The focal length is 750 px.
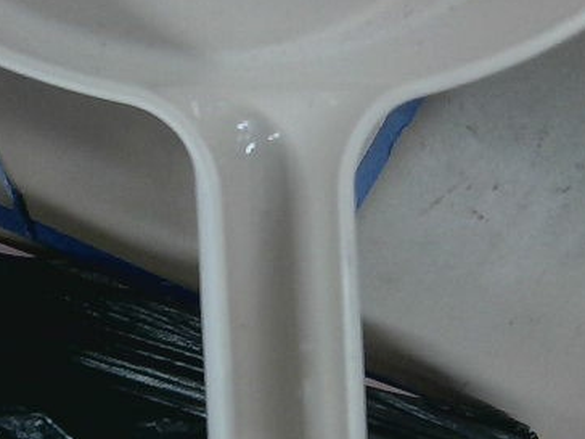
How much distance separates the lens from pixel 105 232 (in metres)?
0.321

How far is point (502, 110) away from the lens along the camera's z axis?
1.066ft

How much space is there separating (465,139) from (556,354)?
0.384 feet

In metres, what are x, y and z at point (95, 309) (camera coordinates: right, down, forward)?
(-0.076, 0.035, 0.282)

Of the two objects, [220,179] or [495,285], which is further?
[495,285]

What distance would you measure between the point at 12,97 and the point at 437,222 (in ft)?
0.623

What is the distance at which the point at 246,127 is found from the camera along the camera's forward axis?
145 mm

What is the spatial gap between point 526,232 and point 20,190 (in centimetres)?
22.3

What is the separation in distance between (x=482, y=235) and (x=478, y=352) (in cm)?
5.9

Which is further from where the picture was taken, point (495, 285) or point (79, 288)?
point (495, 285)

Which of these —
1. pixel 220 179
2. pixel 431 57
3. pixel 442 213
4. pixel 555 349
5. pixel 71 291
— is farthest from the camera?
pixel 555 349

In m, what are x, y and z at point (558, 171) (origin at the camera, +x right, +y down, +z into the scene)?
(0.115, -0.021, 0.336)

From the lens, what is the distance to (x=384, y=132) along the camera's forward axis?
322 millimetres

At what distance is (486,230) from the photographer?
1.118ft

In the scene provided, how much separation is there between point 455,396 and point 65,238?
0.199 metres

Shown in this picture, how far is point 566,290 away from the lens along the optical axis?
35.4 centimetres

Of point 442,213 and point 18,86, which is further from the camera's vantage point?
point 442,213

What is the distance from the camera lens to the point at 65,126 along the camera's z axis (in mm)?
306

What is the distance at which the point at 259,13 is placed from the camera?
0.198 m

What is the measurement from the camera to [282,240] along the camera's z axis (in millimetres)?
142

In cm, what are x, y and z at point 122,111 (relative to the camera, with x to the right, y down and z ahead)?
(-7.0, -4.5, 30.7)

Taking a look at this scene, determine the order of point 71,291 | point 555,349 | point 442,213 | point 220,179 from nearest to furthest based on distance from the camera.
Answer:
1. point 220,179
2. point 71,291
3. point 442,213
4. point 555,349

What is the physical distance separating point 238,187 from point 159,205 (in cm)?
18.5
